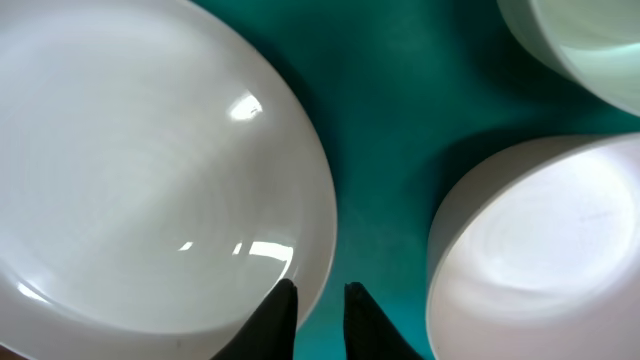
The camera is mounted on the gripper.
Relative to the end effector, the white cup at x=578, y=34 falls on the right.
Looking through the wrist camera, the vertical separation between the gripper's forward line and the white cup at x=578, y=34 is 6.8 cm up.
For the fingertips to be even with the white cup at x=578, y=34, the arm must advance 6.3 cm.
